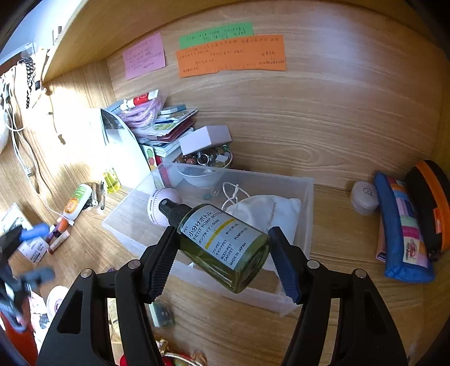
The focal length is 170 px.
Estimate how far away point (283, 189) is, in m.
0.235
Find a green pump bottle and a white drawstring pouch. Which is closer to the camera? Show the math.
Green pump bottle: at (228, 248), depth ≈ 8.7 cm
White drawstring pouch: at (263, 211), depth ≈ 20.4 cm
Compare the depths: 8.7 < 20.4
Closer to the camera: green pump bottle
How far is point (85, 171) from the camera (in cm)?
37.3
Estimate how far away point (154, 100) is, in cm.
28.7
